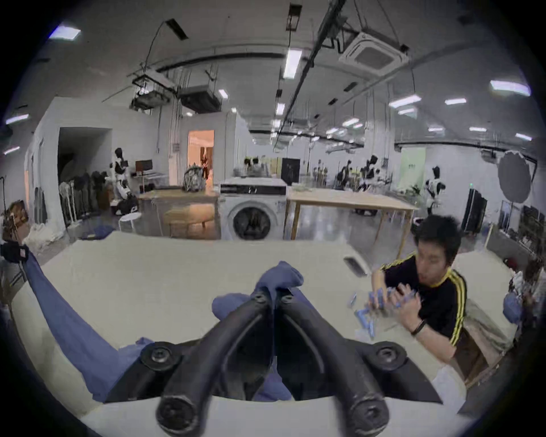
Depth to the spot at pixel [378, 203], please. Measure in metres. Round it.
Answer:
1.6 m, roughly.
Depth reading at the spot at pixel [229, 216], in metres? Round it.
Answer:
1.4 m.
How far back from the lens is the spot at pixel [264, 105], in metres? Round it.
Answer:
Estimated at 6.8 m.
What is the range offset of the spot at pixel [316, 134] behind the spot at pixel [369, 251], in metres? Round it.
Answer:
It's 5.3 m deeper.
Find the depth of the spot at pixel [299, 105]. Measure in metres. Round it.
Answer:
Approximately 6.8 m.
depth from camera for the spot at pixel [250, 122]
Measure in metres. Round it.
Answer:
7.2 m, roughly.
